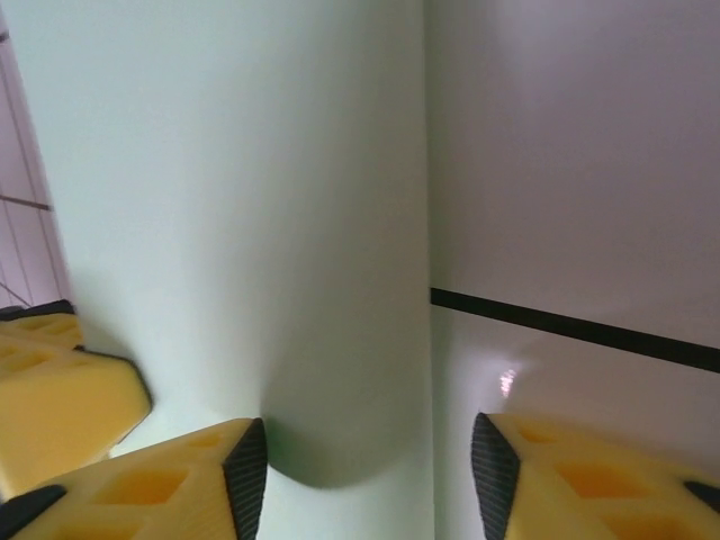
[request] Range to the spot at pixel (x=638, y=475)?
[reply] I'd say 6.5 cm.
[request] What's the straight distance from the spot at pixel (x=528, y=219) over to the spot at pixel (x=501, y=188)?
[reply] It comes to 0.8 cm.
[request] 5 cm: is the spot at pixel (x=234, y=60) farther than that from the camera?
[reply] Yes.
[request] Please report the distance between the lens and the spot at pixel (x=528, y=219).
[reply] Somewhere near 8.2 cm.
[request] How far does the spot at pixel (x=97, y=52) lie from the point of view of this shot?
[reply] About 9.1 cm.
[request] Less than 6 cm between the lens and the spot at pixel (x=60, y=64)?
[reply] No.
